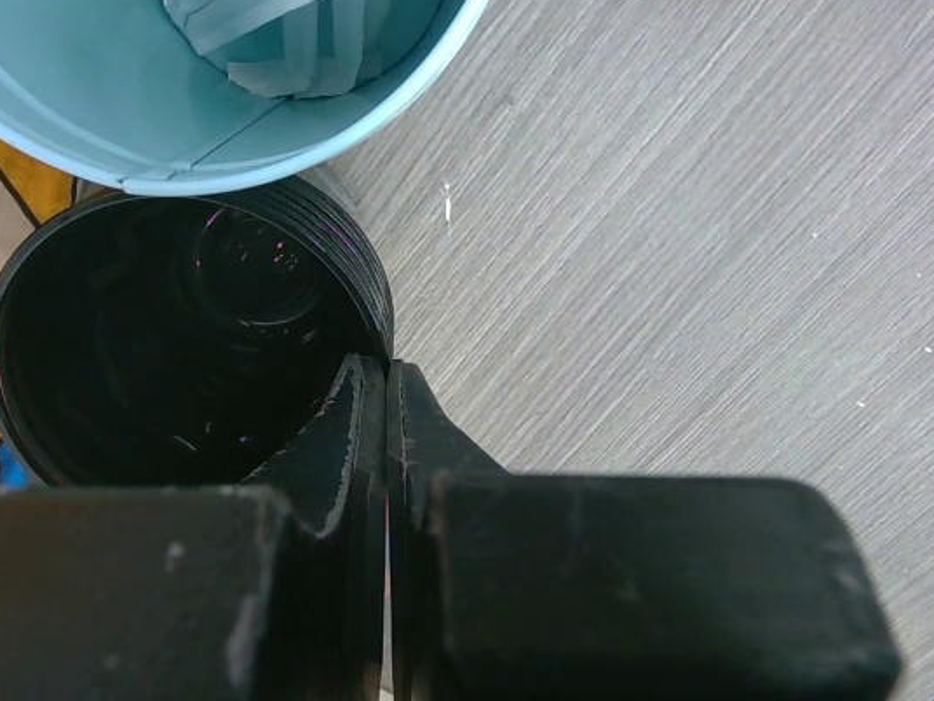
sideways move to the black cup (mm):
66 left
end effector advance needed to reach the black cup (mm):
38
